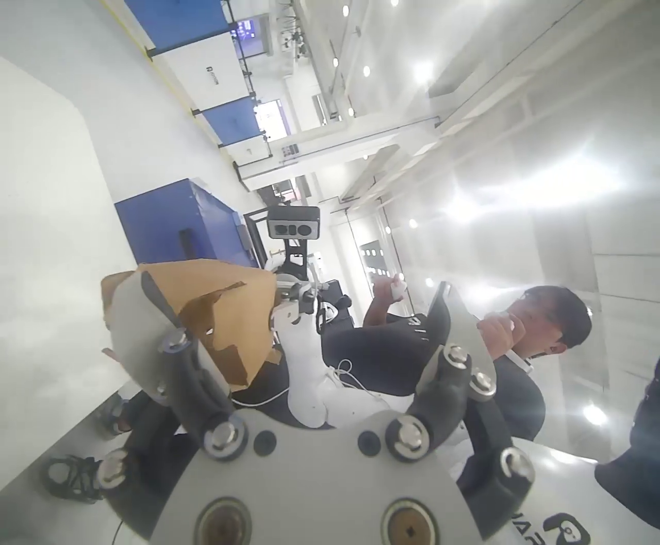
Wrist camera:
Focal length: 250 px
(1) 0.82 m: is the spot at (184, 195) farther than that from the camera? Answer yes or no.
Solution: no
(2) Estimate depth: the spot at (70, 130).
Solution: 0.47 m
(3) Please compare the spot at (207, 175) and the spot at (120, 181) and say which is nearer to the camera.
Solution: the spot at (120, 181)
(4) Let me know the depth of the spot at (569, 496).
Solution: 0.20 m
